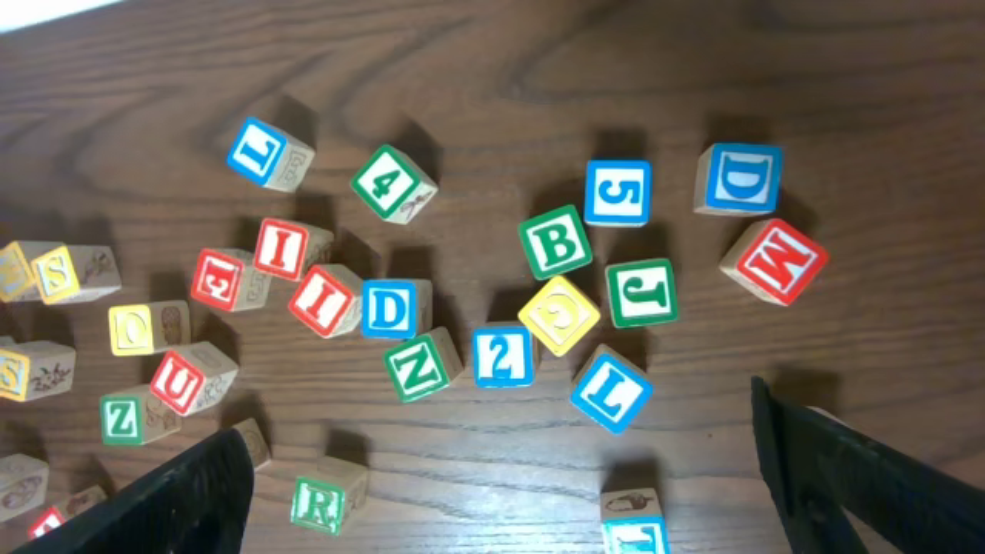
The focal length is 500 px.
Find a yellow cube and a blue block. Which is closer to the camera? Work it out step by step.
Yellow cube: at (559, 314), depth ~ 24.7 cm
Blue block: at (262, 140), depth ~ 27.7 cm
Compare the depths: 24.7 < 27.7
Closer to the camera: yellow cube
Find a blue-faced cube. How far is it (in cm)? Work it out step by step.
Position in the image: (741, 168)
Edge pixels: (736, 214), (741, 143)
Apparent size = sqrt((741 - 736)**2 + (214 - 143)**2) = 71 px
Actual size ~ 3.3 cm
Distance = focal length * actual size / apparent size = 500 * 3.3 / 71 = 23.2 cm
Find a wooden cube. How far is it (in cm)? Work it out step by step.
Position in the image: (148, 325)
Edge pixels: (147, 304), (152, 353)
Apparent size = sqrt((152 - 147)**2 + (353 - 304)**2) = 49 px
Actual size ~ 3.0 cm
Distance = focal length * actual size / apparent size = 500 * 3.0 / 49 = 30.6 cm
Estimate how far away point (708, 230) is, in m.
0.260
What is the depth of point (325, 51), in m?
0.301
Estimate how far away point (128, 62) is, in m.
0.330
